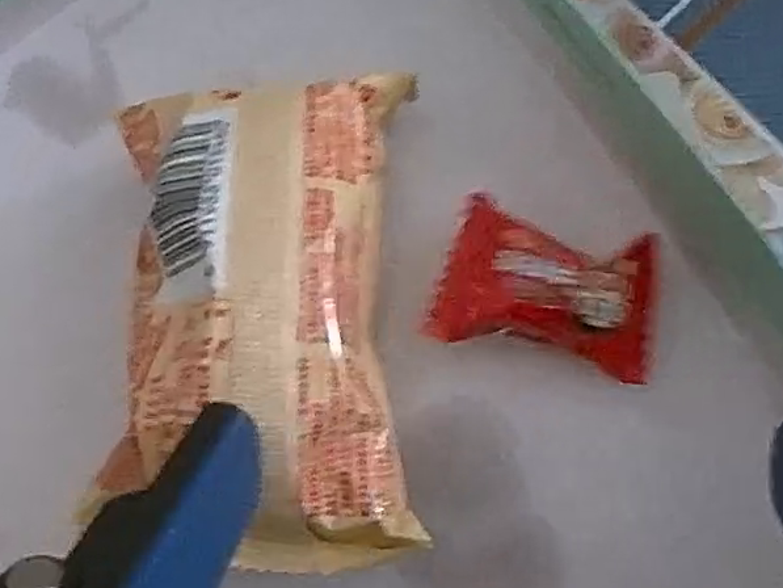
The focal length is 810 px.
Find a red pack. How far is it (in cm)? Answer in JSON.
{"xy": [510, 276], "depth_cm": 15.1}
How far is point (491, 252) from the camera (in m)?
0.154
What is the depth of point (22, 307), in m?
0.173
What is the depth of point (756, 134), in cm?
17.6
